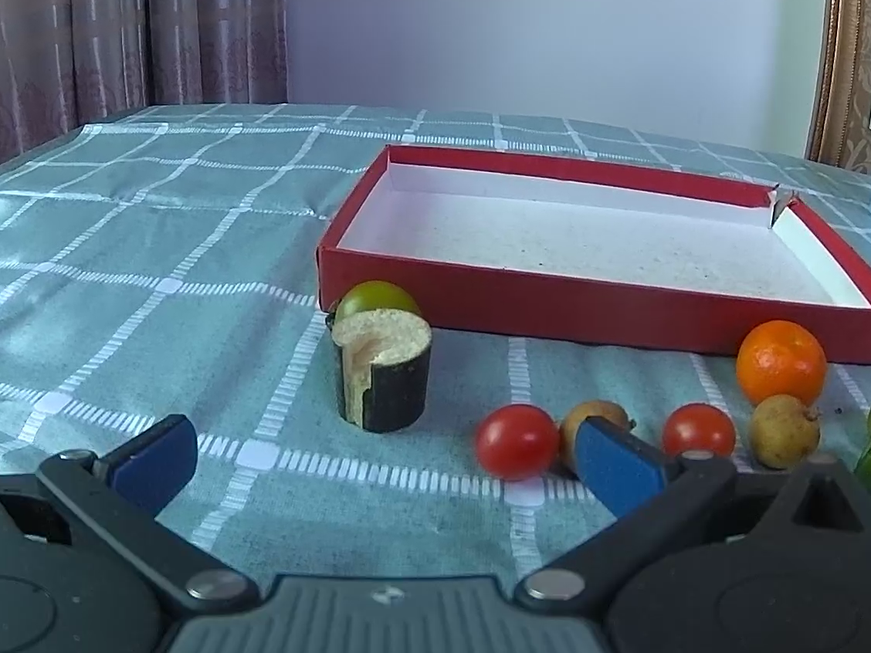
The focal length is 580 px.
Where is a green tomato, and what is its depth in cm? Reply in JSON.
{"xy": [374, 295], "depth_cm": 23.1}
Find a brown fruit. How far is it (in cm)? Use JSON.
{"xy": [782, 424], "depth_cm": 17.2}
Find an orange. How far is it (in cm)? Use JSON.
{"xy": [782, 357], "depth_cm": 19.7}
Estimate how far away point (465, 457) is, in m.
0.191
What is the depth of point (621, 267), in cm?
32.1
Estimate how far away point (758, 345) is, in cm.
20.8
